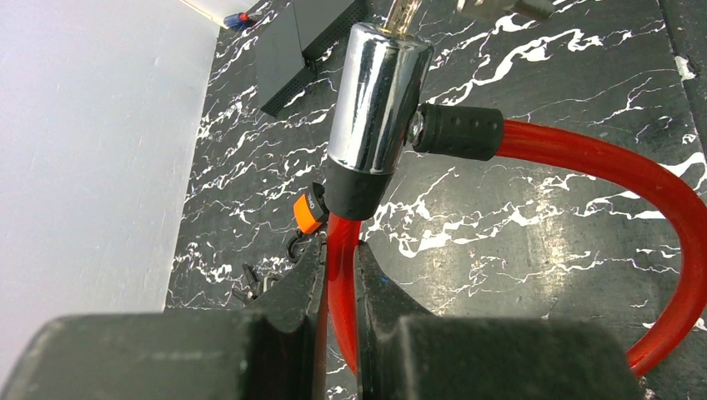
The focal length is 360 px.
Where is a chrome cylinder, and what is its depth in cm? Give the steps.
Pixel: (386, 64)
Edges: (355, 171), (393, 36)
Apparent span = sqrt((393 - 355)**2 + (171 - 36)**2) = 140 px
Actual span ~ 3.9 cm
Distance from the camera = focal length * actual span / apparent span = 360 * 3.9 / 140 = 10.0 cm
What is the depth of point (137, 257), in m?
0.61
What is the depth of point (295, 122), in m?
0.51
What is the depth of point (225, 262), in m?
0.53
